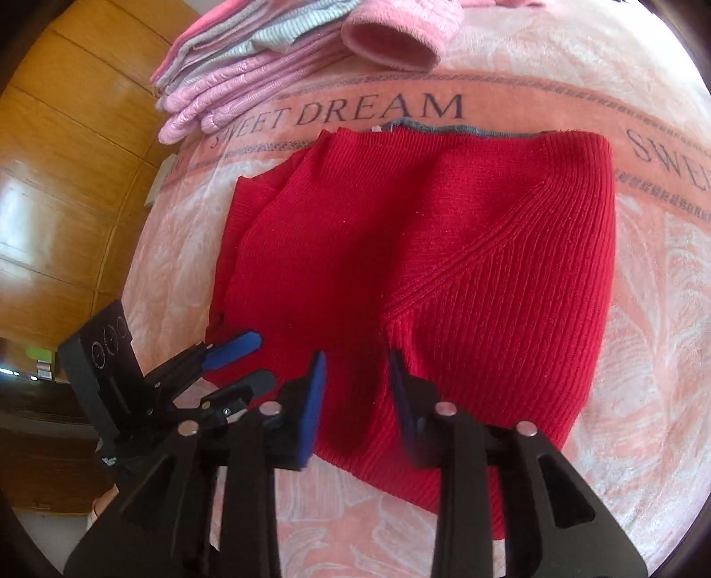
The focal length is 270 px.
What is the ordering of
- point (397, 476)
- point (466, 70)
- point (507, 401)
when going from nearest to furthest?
1. point (507, 401)
2. point (397, 476)
3. point (466, 70)

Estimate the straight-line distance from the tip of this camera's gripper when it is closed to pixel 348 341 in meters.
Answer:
0.045

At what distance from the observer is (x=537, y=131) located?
0.542 ft

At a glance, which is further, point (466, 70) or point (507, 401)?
point (466, 70)

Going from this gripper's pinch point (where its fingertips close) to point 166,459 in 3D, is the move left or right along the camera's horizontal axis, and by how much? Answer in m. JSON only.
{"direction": "left", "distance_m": 0.055}

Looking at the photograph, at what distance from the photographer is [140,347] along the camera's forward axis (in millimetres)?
347

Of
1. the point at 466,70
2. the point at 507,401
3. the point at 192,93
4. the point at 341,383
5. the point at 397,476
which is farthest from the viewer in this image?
the point at 192,93

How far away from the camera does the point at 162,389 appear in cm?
16.8

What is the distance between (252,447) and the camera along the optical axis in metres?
0.060

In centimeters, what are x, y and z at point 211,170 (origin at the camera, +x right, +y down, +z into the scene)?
(-22.9, -19.2, 35.4)

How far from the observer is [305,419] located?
0.258ft

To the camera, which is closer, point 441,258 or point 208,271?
point 441,258

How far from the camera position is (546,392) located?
0.094 m

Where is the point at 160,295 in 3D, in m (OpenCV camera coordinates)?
(-0.302, 0.004, 0.340)

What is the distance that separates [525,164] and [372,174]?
125mm

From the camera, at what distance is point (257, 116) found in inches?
13.16

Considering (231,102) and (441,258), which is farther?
(231,102)

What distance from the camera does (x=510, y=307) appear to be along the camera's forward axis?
4.34 inches

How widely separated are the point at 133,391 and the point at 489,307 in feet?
0.805

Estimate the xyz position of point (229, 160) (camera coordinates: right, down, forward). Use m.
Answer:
(-0.187, -0.192, 0.333)

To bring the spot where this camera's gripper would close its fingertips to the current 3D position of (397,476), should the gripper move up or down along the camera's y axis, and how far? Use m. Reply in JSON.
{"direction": "down", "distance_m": 0.065}

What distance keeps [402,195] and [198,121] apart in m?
0.438

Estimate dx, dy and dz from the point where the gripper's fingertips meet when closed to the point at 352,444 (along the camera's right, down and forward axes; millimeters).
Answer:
(-4, 54, 16)

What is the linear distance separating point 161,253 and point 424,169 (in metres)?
0.425

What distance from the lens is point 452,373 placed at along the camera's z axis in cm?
12.2

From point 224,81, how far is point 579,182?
0.474m

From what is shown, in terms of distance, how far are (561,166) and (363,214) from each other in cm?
15.0
